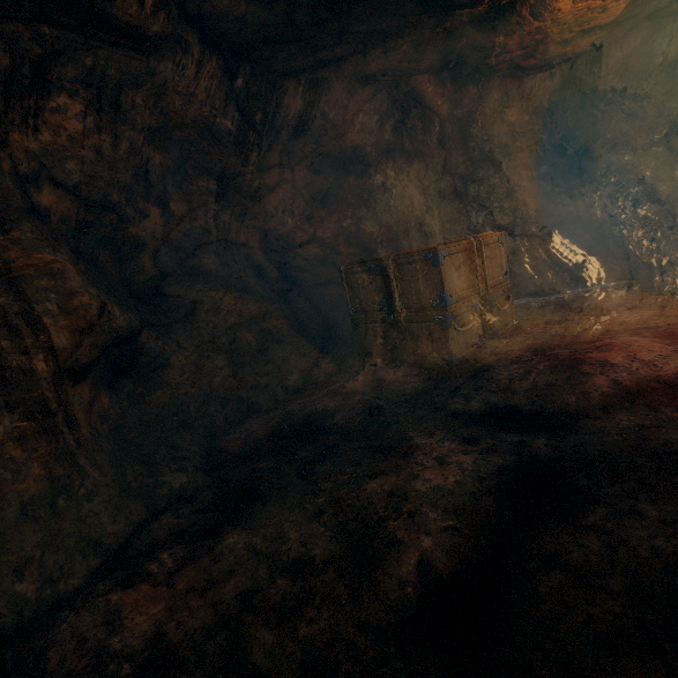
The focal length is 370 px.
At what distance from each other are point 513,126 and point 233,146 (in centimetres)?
654

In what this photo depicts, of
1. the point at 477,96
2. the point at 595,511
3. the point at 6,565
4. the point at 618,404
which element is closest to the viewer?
the point at 595,511

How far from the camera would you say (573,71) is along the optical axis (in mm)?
8222

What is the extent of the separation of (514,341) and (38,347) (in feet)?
19.1

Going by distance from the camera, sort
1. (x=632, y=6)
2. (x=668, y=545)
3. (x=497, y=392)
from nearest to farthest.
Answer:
(x=668, y=545)
(x=497, y=392)
(x=632, y=6)

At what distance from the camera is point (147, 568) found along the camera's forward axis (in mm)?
2537

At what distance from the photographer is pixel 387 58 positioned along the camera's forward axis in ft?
22.1

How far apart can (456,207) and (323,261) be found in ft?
13.5

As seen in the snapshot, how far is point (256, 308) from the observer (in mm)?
6353

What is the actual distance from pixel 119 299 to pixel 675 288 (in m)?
9.24

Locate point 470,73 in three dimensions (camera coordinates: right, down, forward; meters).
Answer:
(2.94, -5.91, 8.18)

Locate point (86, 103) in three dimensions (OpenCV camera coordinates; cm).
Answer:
(-283, -264, 422)

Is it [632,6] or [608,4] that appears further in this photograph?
[632,6]

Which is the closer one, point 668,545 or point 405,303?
point 668,545

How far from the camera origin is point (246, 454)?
4133 mm

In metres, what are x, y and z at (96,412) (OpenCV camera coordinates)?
(-2.58, 0.79, 4.01)

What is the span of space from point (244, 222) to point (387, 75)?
4.13 meters

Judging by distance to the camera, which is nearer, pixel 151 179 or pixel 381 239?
pixel 151 179

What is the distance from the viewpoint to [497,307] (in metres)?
6.17

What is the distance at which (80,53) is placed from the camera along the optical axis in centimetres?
386

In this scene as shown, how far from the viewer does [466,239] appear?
5.63 m

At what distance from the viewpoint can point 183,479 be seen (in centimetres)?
363

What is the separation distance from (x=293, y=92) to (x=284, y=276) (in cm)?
373
